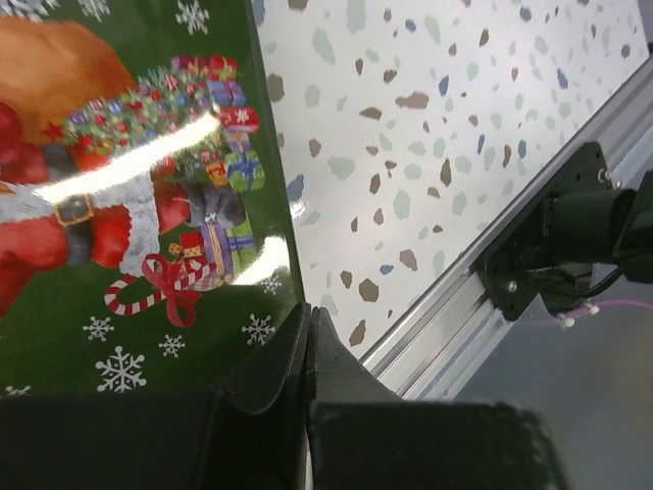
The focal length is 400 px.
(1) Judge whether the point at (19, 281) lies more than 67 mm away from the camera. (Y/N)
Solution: Y
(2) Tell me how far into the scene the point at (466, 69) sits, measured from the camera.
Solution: about 310 mm
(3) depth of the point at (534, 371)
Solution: about 374 mm
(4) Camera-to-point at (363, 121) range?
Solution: about 267 mm
